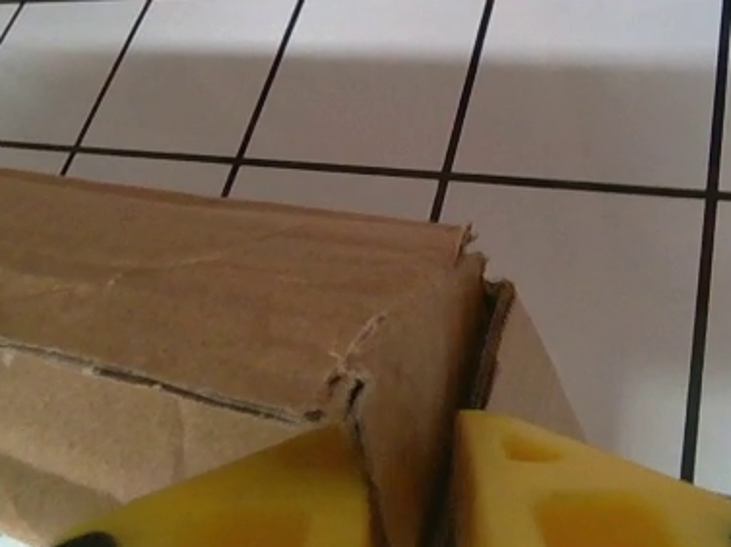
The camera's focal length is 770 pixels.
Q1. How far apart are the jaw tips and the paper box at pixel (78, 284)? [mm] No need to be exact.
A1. 56 mm.

